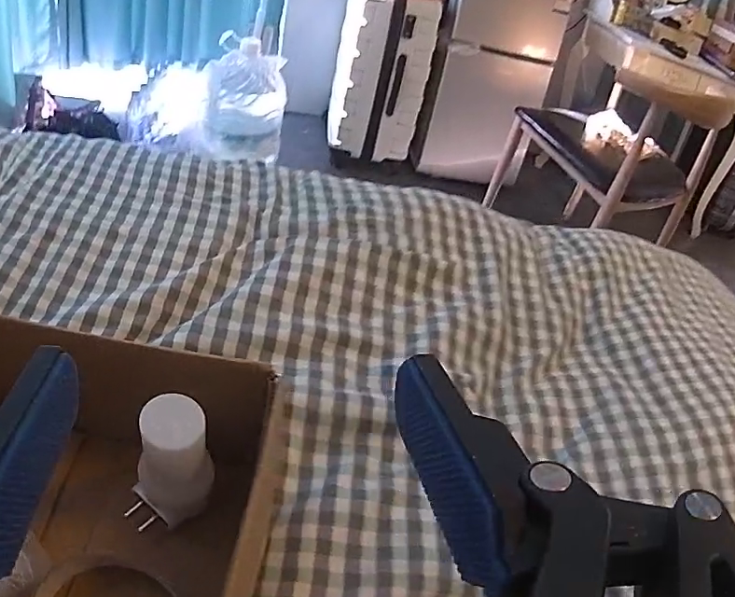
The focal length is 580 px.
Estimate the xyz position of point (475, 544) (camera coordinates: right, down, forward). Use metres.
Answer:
(0.019, 0.041, 0.089)

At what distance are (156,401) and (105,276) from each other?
0.22 m

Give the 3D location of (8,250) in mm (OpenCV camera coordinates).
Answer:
(-301, -33, 417)

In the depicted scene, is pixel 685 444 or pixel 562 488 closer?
pixel 562 488

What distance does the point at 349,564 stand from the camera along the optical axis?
322 millimetres

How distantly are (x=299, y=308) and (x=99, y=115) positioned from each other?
1.65 metres

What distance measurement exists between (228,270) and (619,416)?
0.35 metres

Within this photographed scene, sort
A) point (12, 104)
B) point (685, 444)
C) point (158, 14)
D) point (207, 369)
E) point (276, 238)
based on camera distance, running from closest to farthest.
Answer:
point (207, 369) < point (685, 444) < point (276, 238) < point (12, 104) < point (158, 14)

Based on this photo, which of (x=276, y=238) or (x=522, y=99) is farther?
(x=522, y=99)

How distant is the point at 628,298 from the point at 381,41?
134.8cm

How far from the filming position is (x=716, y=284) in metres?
0.66

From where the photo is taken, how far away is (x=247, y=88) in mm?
1529

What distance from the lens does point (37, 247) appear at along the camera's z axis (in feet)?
1.41

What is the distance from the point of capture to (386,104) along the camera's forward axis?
180.2 cm

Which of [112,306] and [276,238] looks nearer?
[112,306]

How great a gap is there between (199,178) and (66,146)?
0.517 feet

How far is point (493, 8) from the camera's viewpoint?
1.65 meters

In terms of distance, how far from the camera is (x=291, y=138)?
2.04m

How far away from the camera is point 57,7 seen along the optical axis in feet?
5.84

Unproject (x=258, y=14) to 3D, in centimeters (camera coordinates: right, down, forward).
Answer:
(-39.3, -110.2, 201.5)

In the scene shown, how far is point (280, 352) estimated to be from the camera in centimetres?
42.7

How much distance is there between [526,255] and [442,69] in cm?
136.9

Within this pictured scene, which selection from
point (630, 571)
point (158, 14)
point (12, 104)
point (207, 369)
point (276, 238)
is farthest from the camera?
point (158, 14)
